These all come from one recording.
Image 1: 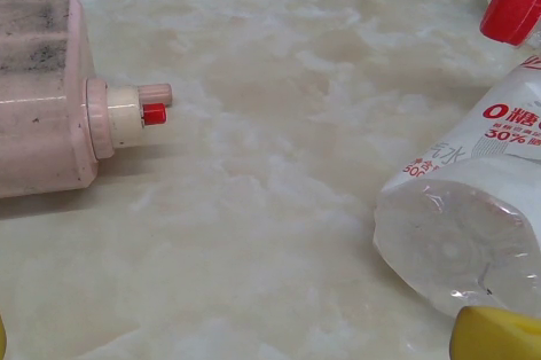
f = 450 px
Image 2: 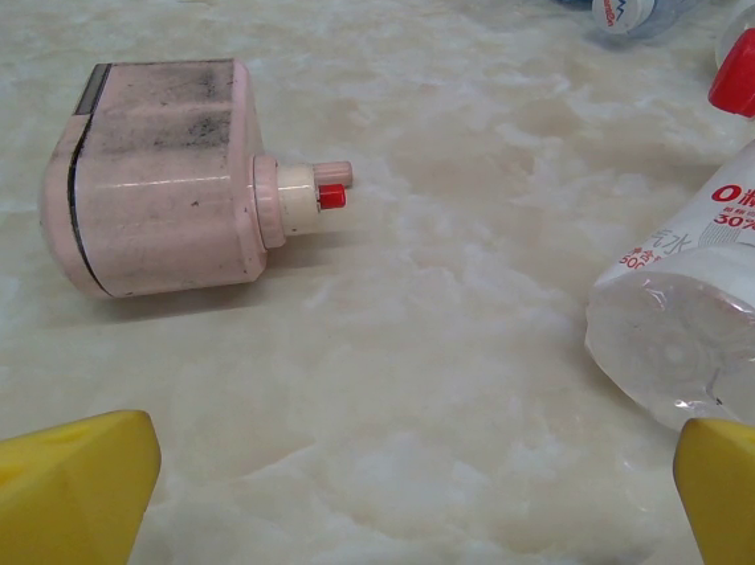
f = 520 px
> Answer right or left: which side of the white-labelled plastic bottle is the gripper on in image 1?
left
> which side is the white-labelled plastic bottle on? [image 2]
right
